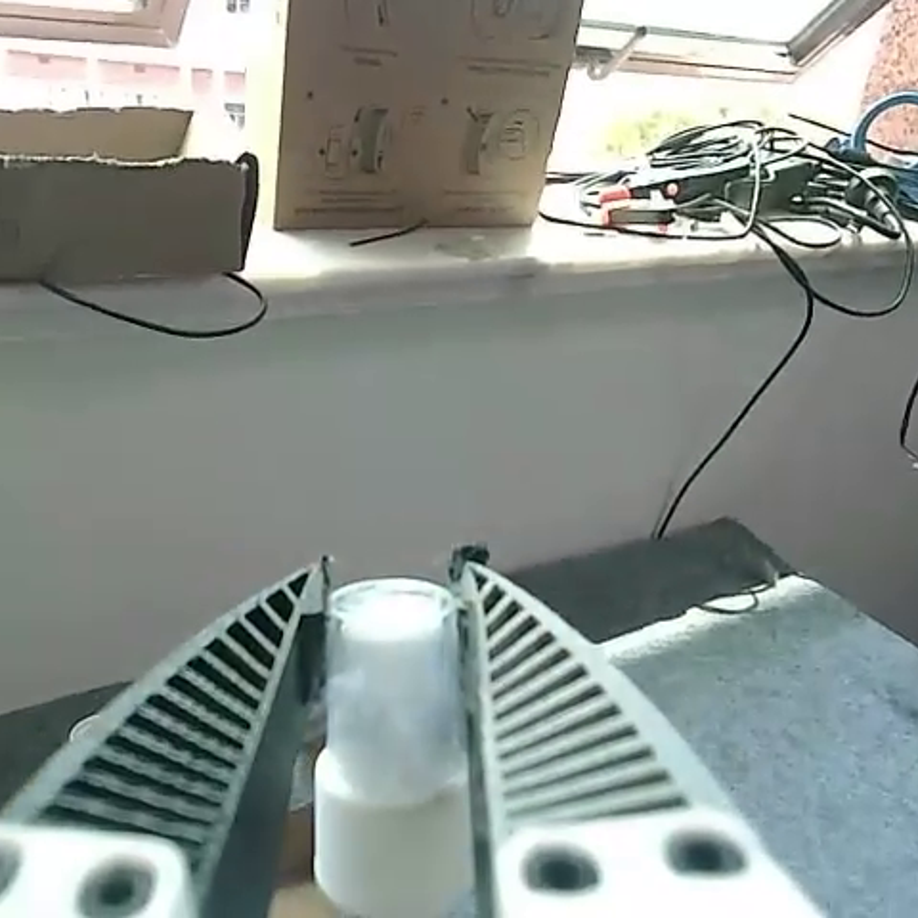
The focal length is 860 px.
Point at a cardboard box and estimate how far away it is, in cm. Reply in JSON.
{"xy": [398, 113], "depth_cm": 47.3}
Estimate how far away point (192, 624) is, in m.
0.540
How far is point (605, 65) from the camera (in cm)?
102.1
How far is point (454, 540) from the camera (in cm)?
62.4
